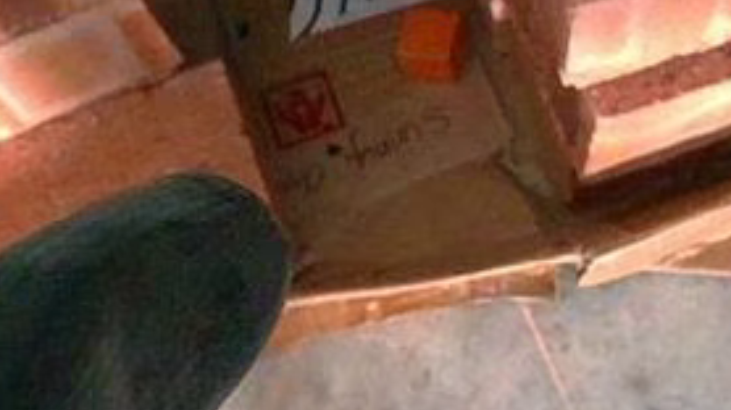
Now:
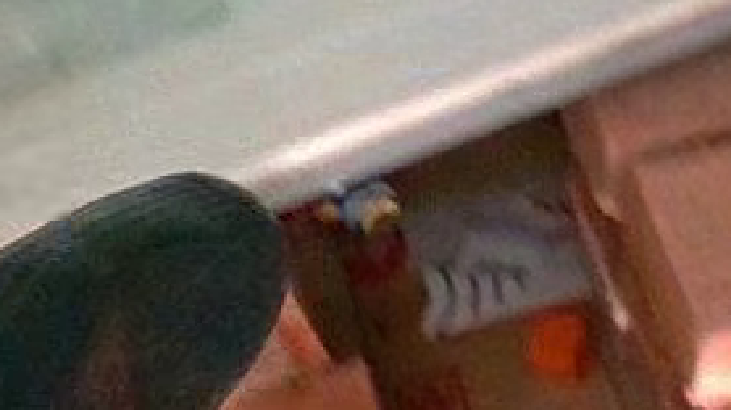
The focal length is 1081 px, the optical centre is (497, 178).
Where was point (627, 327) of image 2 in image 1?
[502, 16]
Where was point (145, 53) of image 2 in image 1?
out of view
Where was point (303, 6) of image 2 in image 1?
out of view
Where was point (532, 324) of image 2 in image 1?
[405, 23]
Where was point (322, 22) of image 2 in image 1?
out of view
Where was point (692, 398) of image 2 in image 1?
[565, 77]
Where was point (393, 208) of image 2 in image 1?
out of view
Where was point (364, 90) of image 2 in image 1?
out of view
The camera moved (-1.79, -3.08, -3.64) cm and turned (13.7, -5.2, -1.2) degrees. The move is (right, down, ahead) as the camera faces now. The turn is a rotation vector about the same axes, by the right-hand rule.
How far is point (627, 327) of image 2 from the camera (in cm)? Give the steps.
Same point in image 1: (502, 16)
Lens distortion: small
With the camera's turn undone = (502, 16) rotated by (-13.7, 5.2, 1.2) degrees = (601, 277)
Disparity in y = 277 - 327 = -50 px
Pixels from centre = 277 - 178 = 99 px
Depth = (focal length * move down - pixels from centre * move ahead) / disparity = (1081 * (-3.08) - 99 * (-3.64)) / (-50) = (-3329.48 - (-360.36)) / (-50) = -2969.12 / (-50) = 59.4 cm
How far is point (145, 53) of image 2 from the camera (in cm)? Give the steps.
Same point in image 1: out of view, so can't triangulate
Depth ≈ 46.9 cm
